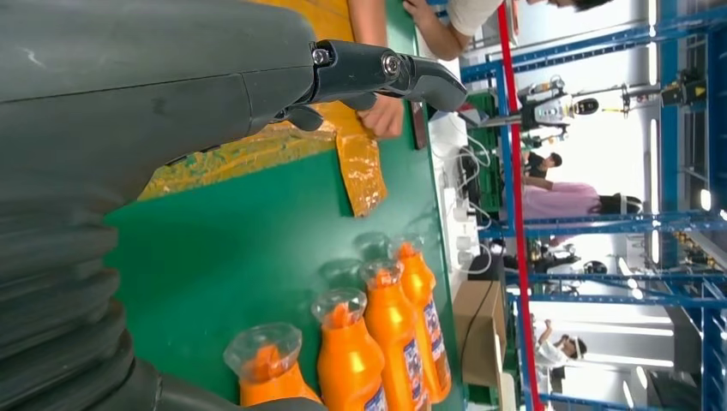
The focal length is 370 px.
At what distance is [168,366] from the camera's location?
0.864 ft

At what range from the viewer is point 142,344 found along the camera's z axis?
24.7 cm
